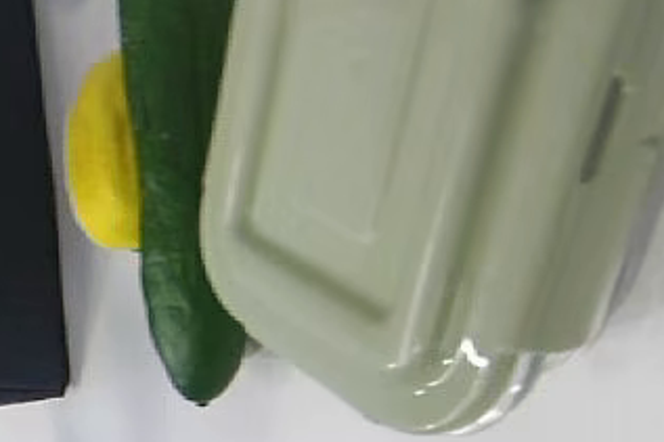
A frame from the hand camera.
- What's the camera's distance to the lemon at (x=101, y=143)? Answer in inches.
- about 13.6 inches
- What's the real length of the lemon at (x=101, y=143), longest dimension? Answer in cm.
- about 6.0 centimeters
